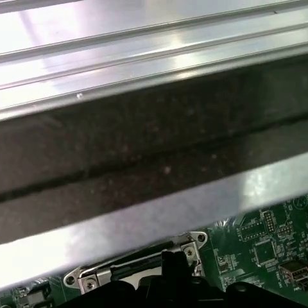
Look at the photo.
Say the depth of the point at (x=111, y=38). Roughly 202 millimetres.
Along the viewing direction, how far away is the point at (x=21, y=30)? It's 192 millimetres away.
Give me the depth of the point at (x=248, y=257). Depth: 187 millimetres.
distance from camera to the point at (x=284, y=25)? The camera is 219 millimetres from the point at (x=284, y=25).
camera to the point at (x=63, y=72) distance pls Roughly 195 millimetres.
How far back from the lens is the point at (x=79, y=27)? The point at (x=79, y=27) sits about 198 millimetres away.
